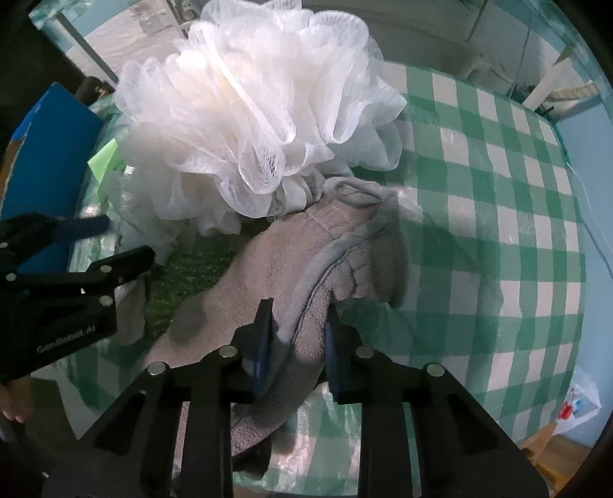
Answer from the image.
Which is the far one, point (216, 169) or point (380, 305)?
point (380, 305)

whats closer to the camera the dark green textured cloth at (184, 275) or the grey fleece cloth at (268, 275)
the grey fleece cloth

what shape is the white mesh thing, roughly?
Round, ruffled puff

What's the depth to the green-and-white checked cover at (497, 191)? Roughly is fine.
0.16 metres

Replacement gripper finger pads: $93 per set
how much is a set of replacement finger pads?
$93 per set

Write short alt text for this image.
A black robot gripper reaches over a checked tablecloth with a grey cloth item and a white mesh puff on it.

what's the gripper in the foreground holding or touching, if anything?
The grey cloth item

